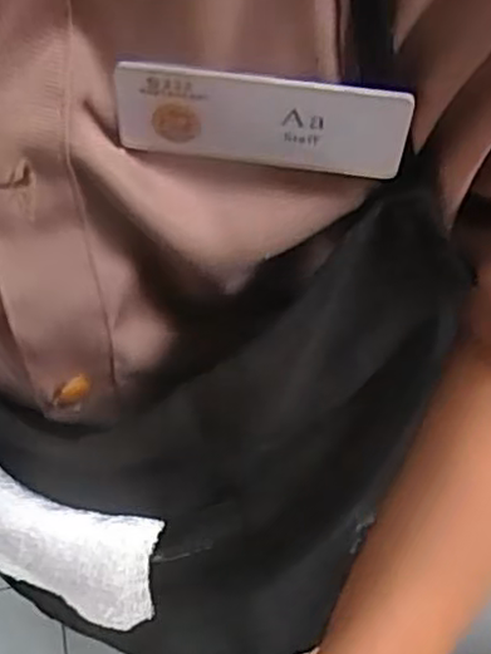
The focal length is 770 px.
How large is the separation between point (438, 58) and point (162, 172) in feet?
0.26

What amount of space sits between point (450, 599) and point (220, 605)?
276 millimetres

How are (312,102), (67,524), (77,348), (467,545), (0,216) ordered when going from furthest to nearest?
(67,524)
(467,545)
(77,348)
(0,216)
(312,102)

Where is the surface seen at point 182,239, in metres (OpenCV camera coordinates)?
(-0.018, -0.026, 0.227)

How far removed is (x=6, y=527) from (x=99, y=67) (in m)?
0.29

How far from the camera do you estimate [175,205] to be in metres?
0.23

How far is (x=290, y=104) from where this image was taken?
200 millimetres

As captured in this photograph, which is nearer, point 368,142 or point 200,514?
point 368,142

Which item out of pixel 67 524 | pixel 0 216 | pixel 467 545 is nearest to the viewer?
pixel 0 216

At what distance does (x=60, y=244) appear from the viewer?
0.23 meters

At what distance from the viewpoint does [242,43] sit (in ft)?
0.65

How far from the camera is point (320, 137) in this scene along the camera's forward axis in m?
0.20

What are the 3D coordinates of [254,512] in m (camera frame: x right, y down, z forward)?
(0.005, 0.107, 0.439)

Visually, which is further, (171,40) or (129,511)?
(129,511)

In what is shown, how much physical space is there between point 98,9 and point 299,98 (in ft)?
0.19

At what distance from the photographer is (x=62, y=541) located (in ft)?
1.36

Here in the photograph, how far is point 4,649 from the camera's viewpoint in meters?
1.28

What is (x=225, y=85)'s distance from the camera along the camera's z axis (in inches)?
7.82

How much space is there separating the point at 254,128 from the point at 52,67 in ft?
0.19

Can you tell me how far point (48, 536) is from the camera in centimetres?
41.5

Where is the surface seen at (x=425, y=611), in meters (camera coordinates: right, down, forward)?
(0.077, 0.122, 0.328)

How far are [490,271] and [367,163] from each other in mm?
80

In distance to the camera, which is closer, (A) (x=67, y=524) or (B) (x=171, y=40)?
(B) (x=171, y=40)
